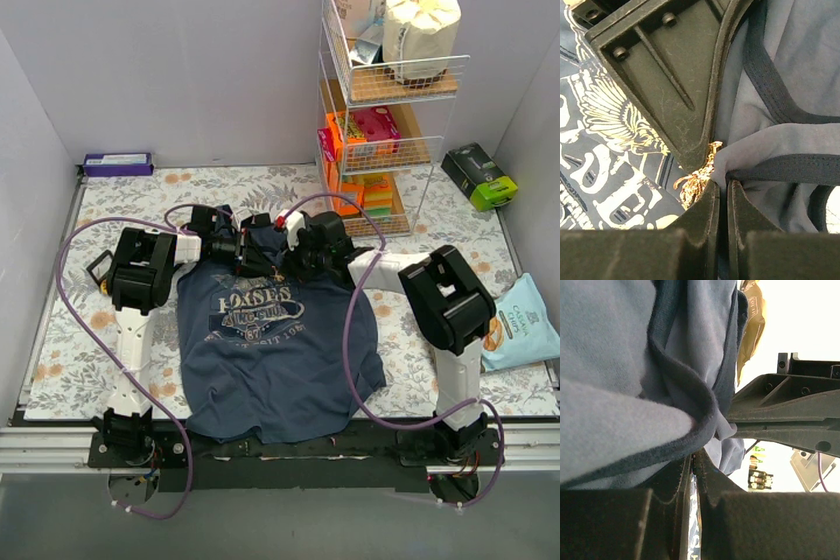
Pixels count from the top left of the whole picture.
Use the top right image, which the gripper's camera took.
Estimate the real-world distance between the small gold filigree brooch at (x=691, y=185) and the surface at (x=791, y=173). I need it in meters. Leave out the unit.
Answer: 0.057
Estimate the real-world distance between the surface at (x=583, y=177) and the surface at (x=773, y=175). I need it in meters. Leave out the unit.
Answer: 0.121
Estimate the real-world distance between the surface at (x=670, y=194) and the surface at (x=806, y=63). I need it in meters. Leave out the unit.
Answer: 0.123
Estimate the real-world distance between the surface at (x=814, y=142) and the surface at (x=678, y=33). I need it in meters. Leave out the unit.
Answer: 0.094
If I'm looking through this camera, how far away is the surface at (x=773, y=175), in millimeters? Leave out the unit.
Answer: 139
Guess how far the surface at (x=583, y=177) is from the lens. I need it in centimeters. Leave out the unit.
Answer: 17.7
